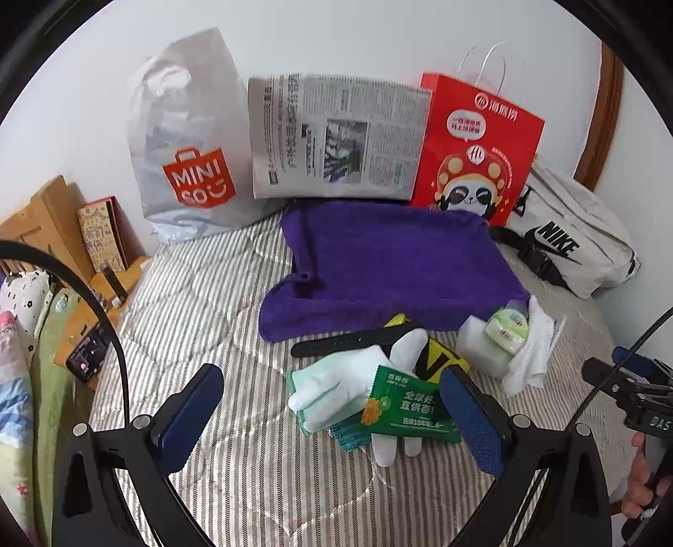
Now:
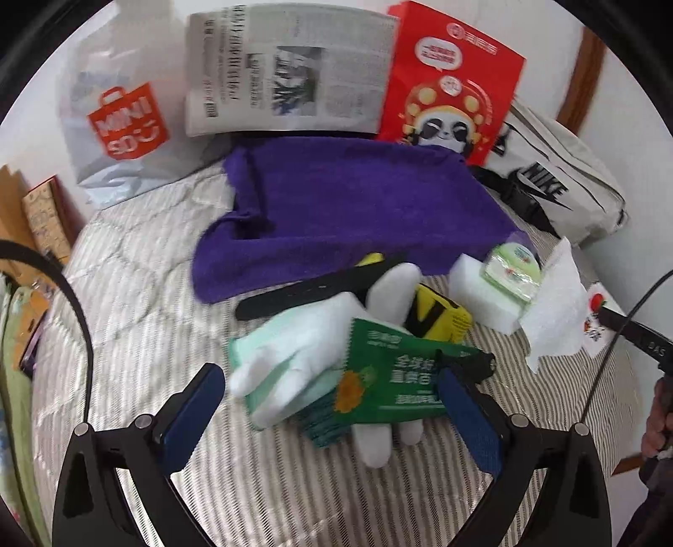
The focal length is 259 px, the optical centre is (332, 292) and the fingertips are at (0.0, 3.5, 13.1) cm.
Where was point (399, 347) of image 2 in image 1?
[407, 385]
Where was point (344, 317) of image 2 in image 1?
[372, 363]
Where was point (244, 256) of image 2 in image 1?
[302, 310]
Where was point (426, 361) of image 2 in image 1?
[427, 396]
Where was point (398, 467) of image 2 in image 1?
[400, 471]
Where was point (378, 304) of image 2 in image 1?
[396, 356]
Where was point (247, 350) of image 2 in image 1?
[301, 380]
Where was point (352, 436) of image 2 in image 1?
[370, 445]
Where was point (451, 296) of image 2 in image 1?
[456, 350]
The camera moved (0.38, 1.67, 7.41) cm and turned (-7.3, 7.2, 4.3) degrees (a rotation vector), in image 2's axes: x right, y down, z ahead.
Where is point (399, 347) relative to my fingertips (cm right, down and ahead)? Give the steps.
Same point in image 1: (407, 385)
Lens distortion: too large to triangulate
Estimated depth ≈ 14.2 cm
Right of the camera ≈ 3.8 cm
Down from the camera ≈ 3.2 cm
Offset = (right, down, depth) - fingertips = (3.8, 3.2, 14.2) - (0.0, 3.5, 13.1) = (3.8, -0.3, 1.1) cm
Is that point where the fingertips would close? maybe
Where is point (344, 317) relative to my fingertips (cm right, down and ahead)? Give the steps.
Same point in image 1: (372, 363)
Lens distortion: small
Corrected for the turn = (372, 363) rotated by (7.3, -7.2, -4.3) degrees = (342, 326)
Disparity in y = 326 - 317 = 9 px, too small to triangulate
Estimated depth ≈ 15.6 cm
Right of the camera = (x - centre x) × depth / focal length = (344 - 332) × 15.6 / 259 = 0.7 cm
Down from the camera = (y - centre y) × depth / focal length = (317 - 292) × 15.6 / 259 = 1.5 cm
Offset = (right, down, depth) - fingertips = (0.7, 1.5, 15.6) - (0.0, 3.5, 13.1) = (0.7, -2.0, 2.5) cm
Is that point where the fingertips would close? no
